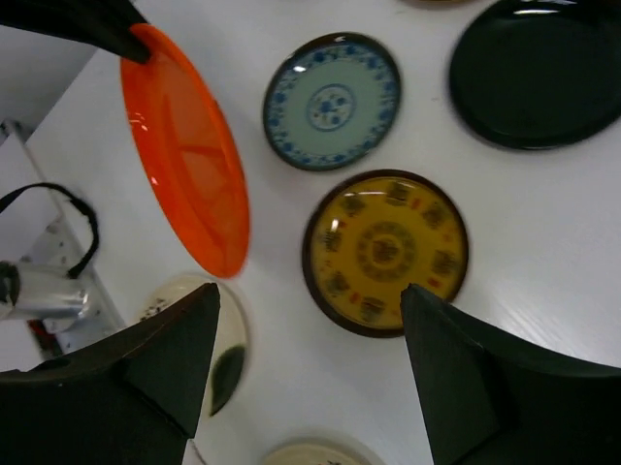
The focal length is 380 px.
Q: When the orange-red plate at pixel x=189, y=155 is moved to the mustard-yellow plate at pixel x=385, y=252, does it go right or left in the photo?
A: right
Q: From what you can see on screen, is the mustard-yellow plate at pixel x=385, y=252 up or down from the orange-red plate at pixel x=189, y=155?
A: down
